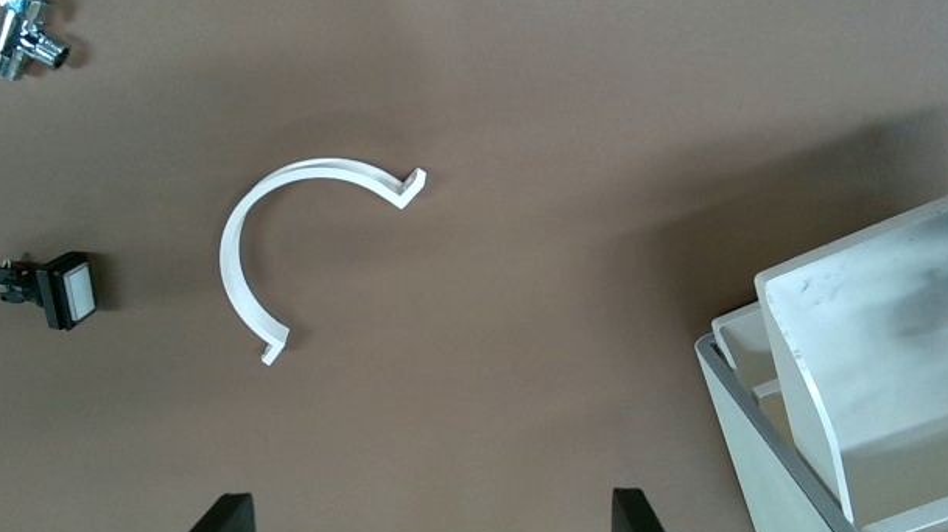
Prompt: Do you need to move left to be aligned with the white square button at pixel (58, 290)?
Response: Yes.

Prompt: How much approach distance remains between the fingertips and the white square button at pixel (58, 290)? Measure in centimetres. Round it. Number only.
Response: 27

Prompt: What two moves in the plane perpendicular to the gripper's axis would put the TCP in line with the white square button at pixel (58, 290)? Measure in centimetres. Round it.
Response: left by 29, then up by 3

